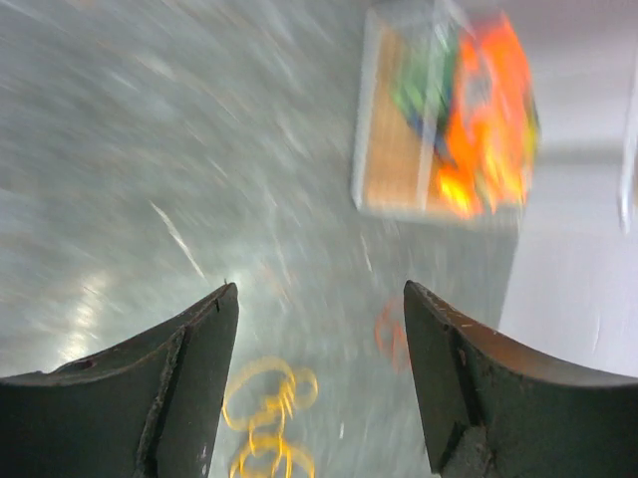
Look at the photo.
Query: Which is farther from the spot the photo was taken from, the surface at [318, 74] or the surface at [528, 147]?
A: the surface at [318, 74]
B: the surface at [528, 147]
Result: B
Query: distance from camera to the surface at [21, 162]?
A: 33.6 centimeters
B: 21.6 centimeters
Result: B
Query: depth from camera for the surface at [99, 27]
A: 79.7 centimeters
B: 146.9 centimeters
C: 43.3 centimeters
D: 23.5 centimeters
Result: D
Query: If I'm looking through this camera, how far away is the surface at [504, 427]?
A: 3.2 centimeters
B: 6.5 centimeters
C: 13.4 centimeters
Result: B
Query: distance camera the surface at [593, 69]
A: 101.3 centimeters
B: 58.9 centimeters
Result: B
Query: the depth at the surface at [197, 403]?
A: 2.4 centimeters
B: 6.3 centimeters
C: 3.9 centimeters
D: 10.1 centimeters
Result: D
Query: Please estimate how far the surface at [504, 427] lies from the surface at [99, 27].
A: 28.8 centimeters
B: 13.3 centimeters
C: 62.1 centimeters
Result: A
